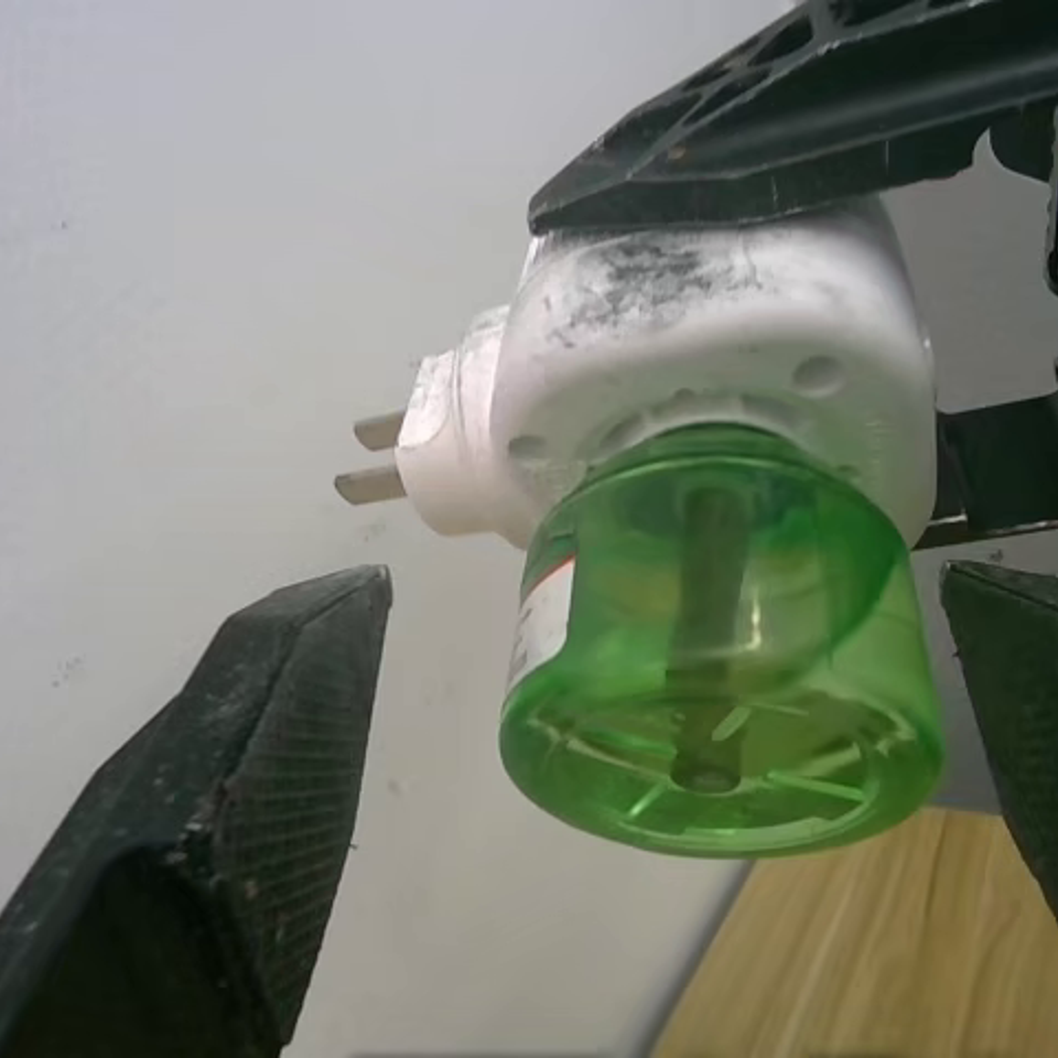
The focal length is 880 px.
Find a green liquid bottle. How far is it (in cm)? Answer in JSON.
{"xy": [721, 695], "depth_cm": 8.0}
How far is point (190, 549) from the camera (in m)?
0.236
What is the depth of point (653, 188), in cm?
9.2
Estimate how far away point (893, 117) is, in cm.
8.6
